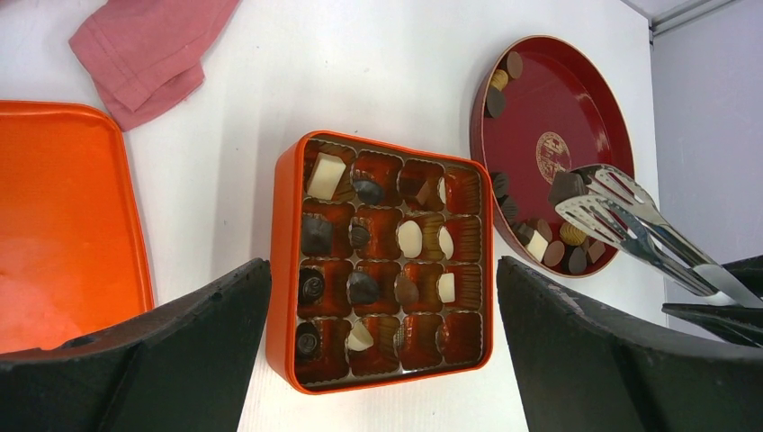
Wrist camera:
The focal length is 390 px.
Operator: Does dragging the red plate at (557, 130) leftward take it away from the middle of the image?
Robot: No.
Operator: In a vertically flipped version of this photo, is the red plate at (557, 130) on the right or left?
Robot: Right.
